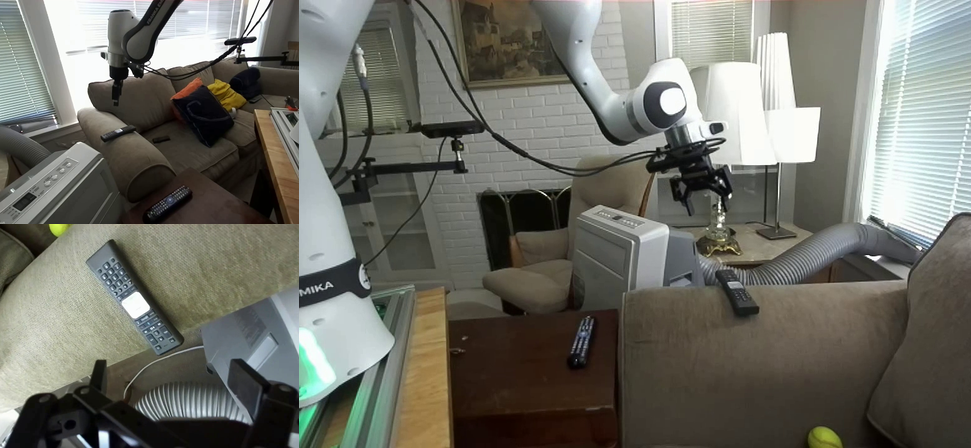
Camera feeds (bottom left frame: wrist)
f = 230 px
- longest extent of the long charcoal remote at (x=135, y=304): 18.2 cm.
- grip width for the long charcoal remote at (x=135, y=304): 4.3 cm.
